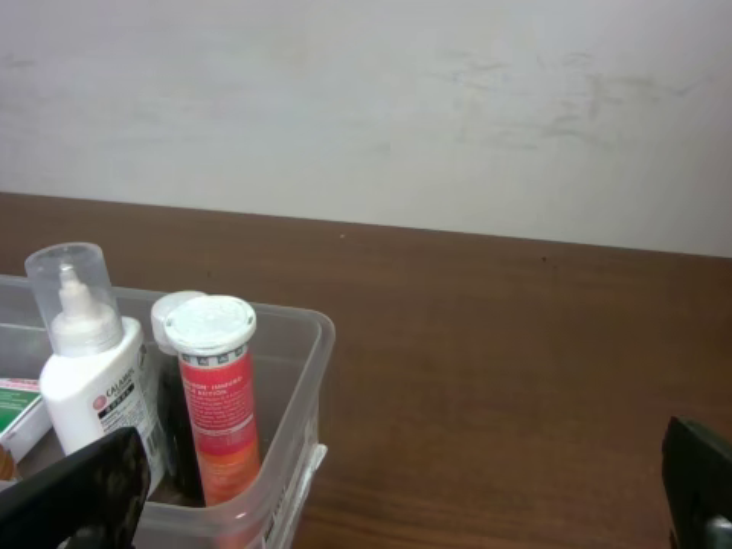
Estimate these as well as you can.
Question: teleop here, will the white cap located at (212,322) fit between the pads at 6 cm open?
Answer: yes

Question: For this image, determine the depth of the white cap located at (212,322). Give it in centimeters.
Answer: The camera is 19.2 cm from the white cap located at (212,322).

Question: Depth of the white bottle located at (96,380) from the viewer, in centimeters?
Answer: Its depth is about 22.6 cm.

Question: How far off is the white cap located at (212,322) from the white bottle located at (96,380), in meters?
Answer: That's roughly 0.080 m.

